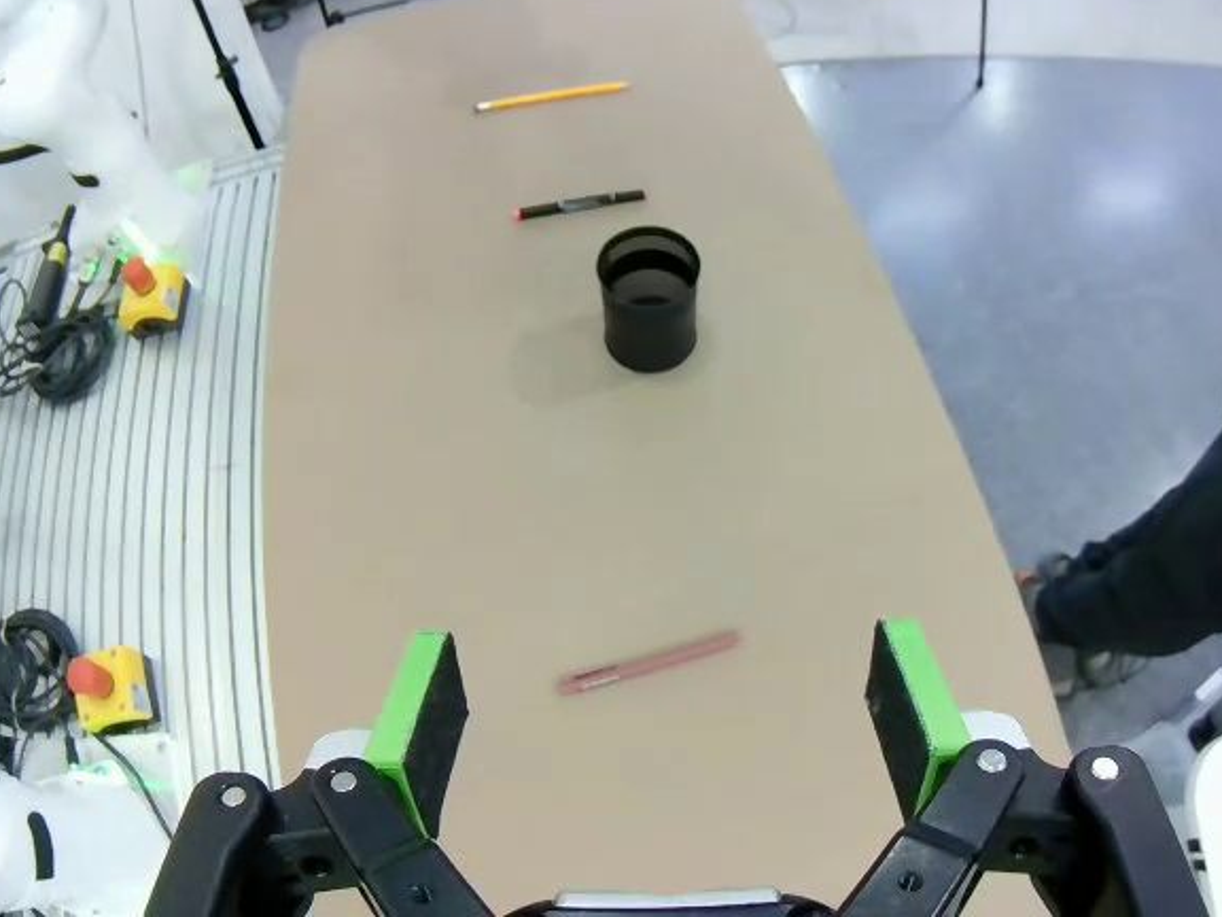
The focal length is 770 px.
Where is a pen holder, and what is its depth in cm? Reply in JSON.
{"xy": [646, 264], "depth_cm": 62.8}
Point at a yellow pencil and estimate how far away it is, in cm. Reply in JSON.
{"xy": [603, 88], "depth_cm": 83.7}
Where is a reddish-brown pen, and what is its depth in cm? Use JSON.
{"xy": [622, 671], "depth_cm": 54.7}
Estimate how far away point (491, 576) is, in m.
0.584
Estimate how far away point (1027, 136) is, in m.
2.171
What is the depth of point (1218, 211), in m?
2.075
